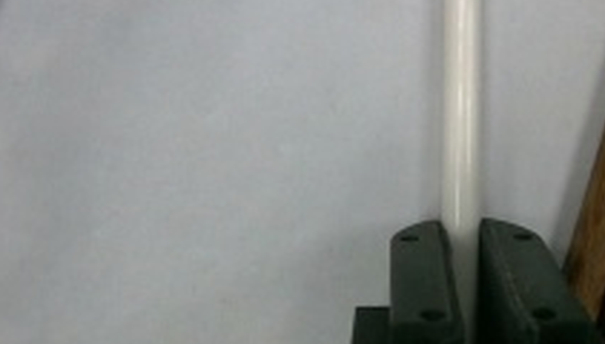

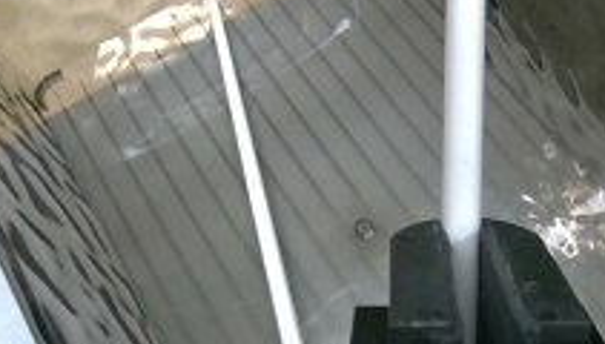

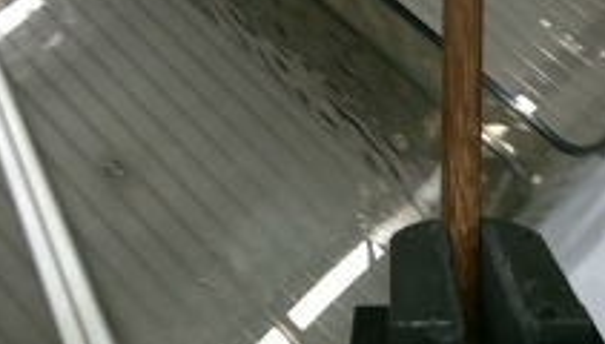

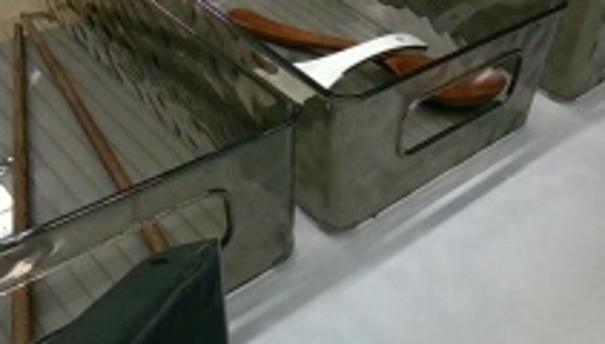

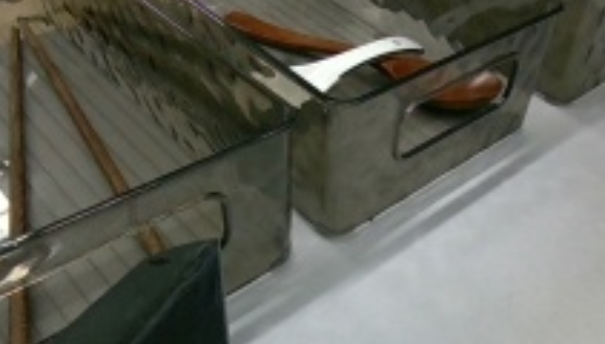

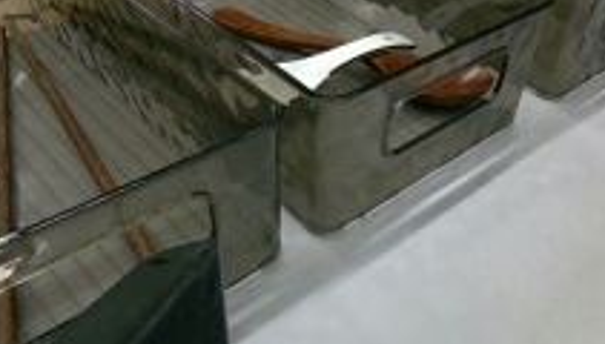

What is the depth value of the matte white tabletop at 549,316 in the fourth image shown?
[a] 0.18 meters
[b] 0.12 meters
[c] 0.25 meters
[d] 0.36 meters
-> c
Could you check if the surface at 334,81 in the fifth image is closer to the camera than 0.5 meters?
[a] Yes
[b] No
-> a
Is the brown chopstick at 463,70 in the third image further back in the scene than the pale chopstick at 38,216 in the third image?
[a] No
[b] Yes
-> a
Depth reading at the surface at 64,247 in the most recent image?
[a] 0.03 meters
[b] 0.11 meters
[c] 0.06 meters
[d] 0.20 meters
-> d
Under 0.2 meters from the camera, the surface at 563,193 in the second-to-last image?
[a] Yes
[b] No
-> b
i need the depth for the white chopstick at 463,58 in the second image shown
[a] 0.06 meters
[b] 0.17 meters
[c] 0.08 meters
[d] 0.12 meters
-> c
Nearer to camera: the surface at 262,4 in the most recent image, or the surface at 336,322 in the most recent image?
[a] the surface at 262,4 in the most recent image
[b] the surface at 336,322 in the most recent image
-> b
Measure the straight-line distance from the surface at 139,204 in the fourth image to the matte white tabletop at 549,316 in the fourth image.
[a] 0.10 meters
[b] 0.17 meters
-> b
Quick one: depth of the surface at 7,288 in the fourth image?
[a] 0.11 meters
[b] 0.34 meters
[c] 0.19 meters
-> c
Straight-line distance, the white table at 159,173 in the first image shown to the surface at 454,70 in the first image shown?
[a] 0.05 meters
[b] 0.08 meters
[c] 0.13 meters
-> a
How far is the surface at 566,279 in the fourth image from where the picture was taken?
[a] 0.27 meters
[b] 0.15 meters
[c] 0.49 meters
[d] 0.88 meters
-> a
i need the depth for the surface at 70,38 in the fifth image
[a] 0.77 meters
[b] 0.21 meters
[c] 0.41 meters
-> c
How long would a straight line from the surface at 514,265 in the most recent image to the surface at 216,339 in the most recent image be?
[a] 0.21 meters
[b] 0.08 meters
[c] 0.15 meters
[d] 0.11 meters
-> a
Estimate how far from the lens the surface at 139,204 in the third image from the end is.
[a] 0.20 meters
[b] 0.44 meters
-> a
